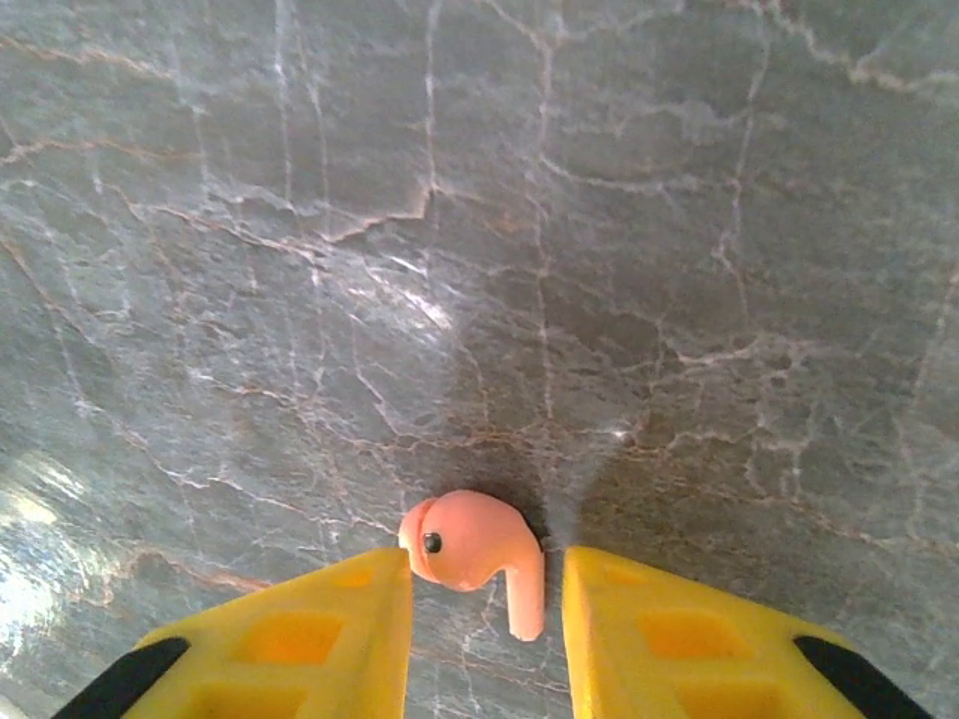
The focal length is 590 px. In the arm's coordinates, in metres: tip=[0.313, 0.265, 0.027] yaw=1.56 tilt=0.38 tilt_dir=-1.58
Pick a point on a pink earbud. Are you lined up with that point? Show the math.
Pink earbud: at (465, 535)
Going straight down, the gripper lands at: (487, 574)
Gap right in the picture ≈ -0.003 m
Gap up in the picture ≈ 0.008 m
Picture right, in the arm's axes = (cos(yaw), sin(yaw)) = (cos(1.56), sin(1.56)) = (0.011, 1.000)
Picture up, in the arm's axes = (-sin(yaw), cos(yaw)) = (-1.000, 0.011)
Move = gap right × picture right + gap up × picture up = -0.003 × (0.011, 1.000) + 0.008 × (-1.000, 0.011) = (-0.008, -0.003) m
Goal = tip + move = (0.313, 0.265) + (-0.008, -0.003) = (0.305, 0.262) m
Distance to move = √((-0.008)² + (-0.003)²) = 0.009 m
Lined up (within 0.02 m)? 0.009 < 0.02, so yes
